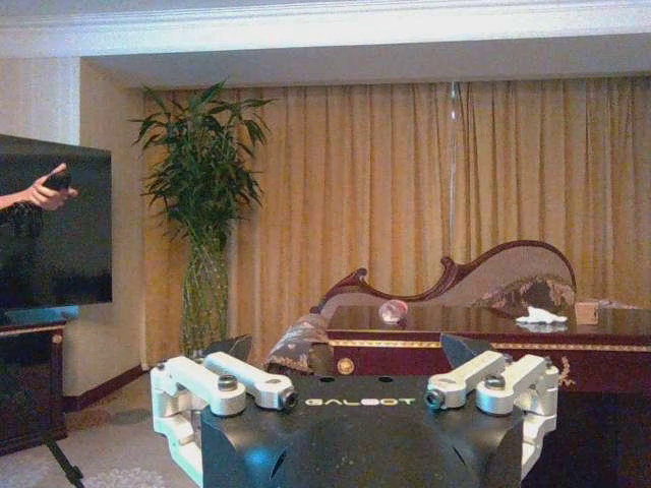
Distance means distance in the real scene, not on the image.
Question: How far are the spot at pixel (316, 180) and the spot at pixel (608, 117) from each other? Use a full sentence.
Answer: The Euclidean distance from the spot at pixel (316, 180) to the spot at pixel (608, 117) measures 232 centimetres.

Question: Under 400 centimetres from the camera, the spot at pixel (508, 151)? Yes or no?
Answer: yes

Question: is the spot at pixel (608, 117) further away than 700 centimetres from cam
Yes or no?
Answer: no

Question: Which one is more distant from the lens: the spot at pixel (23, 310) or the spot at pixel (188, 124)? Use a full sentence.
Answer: For the spot at pixel (23, 310) versus the spot at pixel (188, 124), the deeper object is the spot at pixel (188, 124).

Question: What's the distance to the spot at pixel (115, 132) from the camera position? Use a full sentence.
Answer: The distance from the camera to the spot at pixel (115, 132) comes out to 296 centimetres.

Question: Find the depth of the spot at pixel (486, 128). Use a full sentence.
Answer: The spot at pixel (486, 128) has a depth from the camera of 314 centimetres.

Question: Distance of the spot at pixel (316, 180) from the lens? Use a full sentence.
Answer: The distance between the lens and the spot at pixel (316, 180) is 322 centimetres.

